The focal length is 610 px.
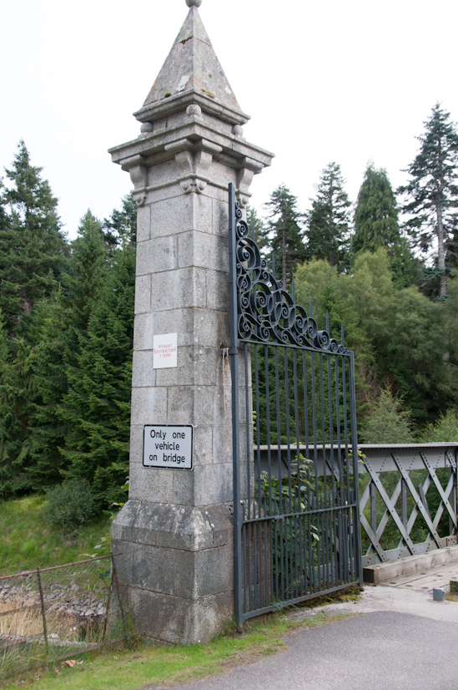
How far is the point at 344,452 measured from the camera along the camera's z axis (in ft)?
21.1

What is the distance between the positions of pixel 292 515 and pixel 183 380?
1.57 m

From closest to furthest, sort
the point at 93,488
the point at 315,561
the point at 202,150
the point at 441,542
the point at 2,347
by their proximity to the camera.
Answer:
the point at 202,150 < the point at 315,561 < the point at 441,542 < the point at 93,488 < the point at 2,347

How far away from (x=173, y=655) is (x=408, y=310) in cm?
3282

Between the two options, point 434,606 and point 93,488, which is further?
point 93,488

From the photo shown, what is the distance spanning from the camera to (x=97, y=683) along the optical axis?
3.80m

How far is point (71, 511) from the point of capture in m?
20.8

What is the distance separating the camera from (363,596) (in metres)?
6.08

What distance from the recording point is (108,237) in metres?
50.9

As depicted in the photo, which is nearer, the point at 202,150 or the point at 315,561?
the point at 202,150

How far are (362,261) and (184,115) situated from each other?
123ft

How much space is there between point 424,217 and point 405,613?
40.0 metres

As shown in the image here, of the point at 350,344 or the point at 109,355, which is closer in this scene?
the point at 109,355

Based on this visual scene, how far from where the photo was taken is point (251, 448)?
5.23 metres

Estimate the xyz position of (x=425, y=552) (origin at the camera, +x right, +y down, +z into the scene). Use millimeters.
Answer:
(2595, 2733, 8098)

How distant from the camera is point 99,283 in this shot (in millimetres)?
26244

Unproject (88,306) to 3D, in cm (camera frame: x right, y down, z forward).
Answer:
(-577, -155, 2507)

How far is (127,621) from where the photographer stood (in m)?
4.95

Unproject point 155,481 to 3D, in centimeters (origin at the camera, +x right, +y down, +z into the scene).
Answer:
(-60, 112, 504)

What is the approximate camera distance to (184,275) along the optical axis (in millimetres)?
5074

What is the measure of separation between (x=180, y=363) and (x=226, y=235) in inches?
48.0

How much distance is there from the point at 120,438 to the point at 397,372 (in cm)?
1900

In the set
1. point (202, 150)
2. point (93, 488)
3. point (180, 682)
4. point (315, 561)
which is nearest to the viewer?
point (180, 682)
